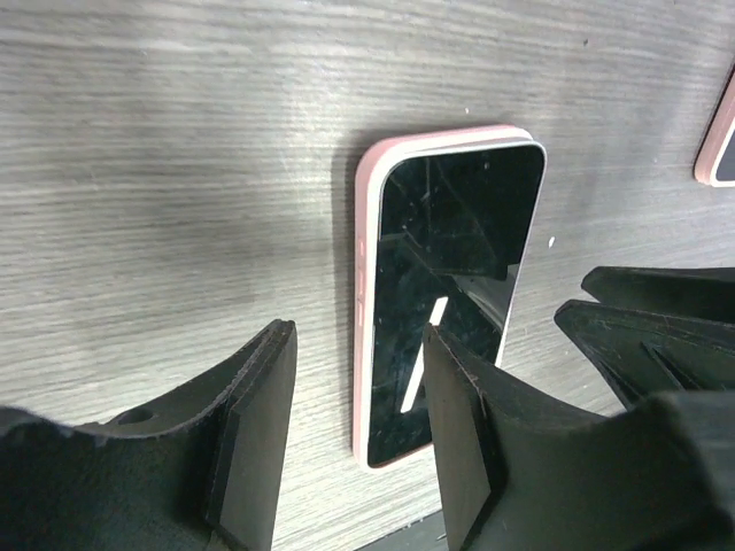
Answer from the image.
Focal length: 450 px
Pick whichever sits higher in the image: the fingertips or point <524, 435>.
the fingertips
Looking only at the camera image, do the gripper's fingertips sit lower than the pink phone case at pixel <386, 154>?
yes
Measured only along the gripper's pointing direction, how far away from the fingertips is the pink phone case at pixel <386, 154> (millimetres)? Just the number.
45
